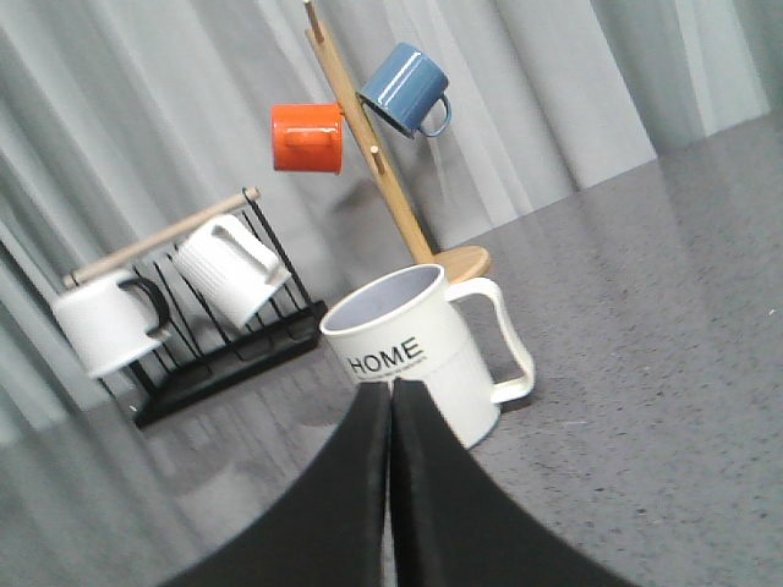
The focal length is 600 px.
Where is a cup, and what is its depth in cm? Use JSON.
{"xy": [422, 349], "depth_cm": 33.3}
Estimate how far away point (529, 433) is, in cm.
34.4
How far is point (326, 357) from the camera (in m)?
0.599
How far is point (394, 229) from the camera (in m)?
0.780
